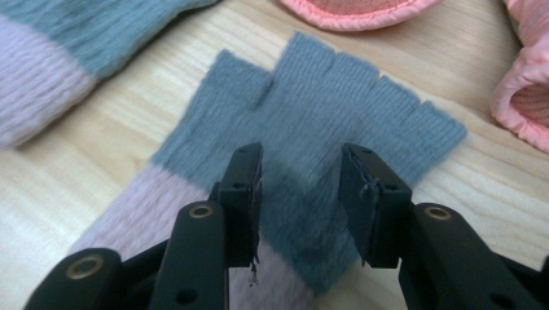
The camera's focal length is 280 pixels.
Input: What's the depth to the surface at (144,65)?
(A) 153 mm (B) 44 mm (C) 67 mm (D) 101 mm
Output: (A)
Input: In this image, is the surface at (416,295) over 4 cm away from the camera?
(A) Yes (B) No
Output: (A)
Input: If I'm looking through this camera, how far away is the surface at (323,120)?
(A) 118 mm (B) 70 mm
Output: (A)
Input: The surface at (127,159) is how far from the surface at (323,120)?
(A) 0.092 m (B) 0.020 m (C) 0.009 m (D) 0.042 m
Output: (A)
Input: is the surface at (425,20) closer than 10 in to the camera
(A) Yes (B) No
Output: (A)
